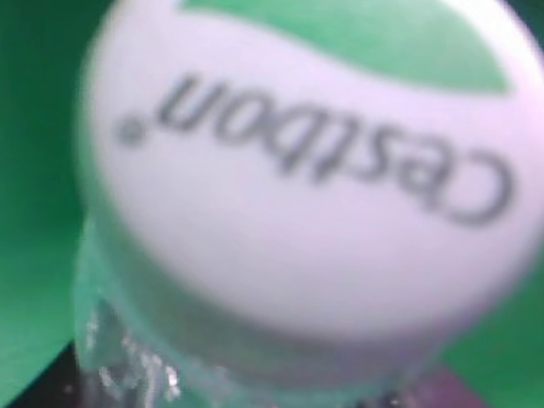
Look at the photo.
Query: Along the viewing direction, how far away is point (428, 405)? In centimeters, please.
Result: It's 8.6 centimeters away.
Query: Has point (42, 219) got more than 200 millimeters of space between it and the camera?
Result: Yep.
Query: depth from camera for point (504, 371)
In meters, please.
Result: Looks like 0.421 meters.
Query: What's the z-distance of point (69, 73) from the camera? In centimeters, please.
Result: Roughly 54.0 centimeters from the viewpoint.
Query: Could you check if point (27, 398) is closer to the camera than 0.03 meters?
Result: Nope.
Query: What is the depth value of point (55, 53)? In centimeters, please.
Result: I'd estimate 55.1 centimeters.
